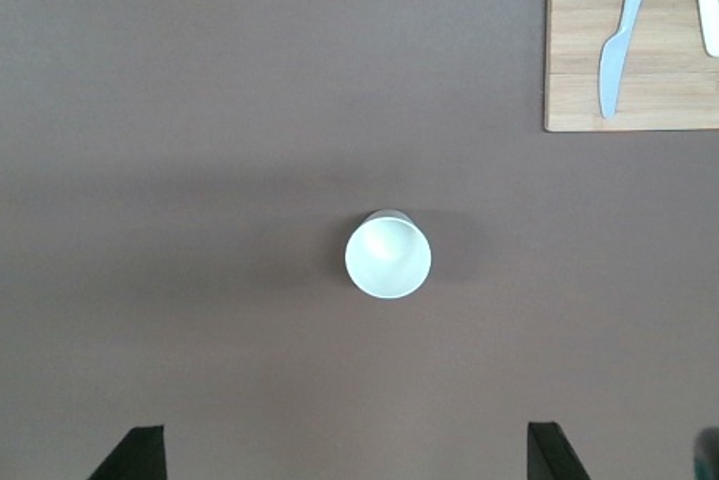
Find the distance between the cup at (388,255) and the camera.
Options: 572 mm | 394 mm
572 mm
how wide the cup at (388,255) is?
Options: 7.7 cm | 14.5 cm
7.7 cm
